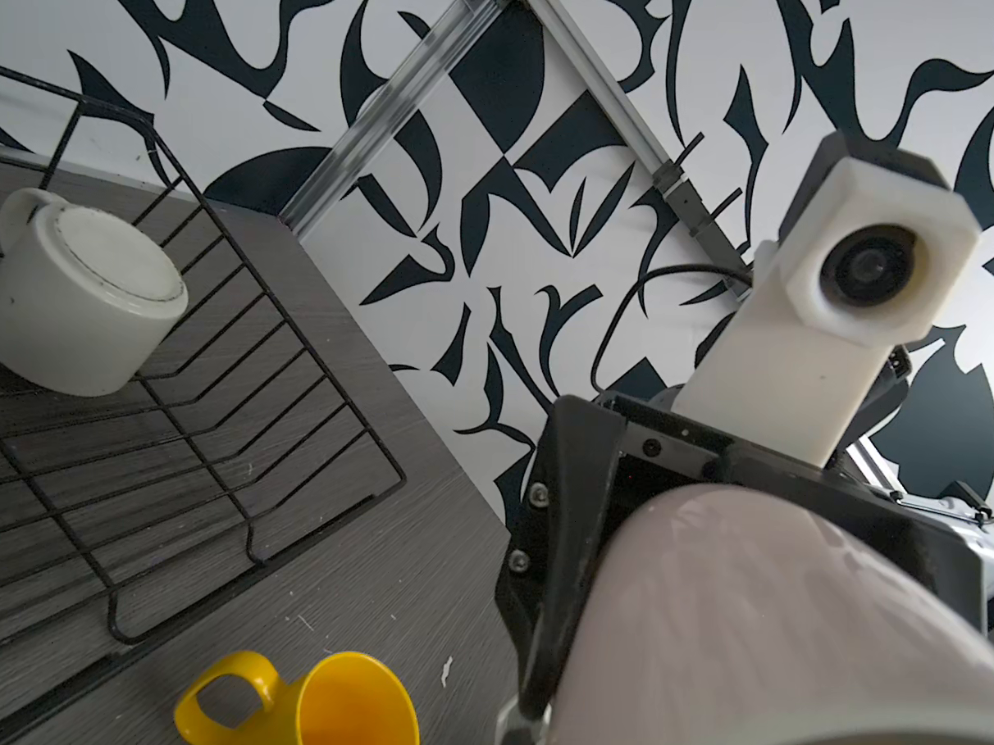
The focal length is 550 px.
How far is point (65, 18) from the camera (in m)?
0.45
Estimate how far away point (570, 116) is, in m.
0.73
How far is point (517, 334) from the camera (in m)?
0.81
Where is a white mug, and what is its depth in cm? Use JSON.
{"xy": [81, 302], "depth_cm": 31.2}
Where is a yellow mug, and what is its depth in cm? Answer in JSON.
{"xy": [348, 702], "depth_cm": 33.9}
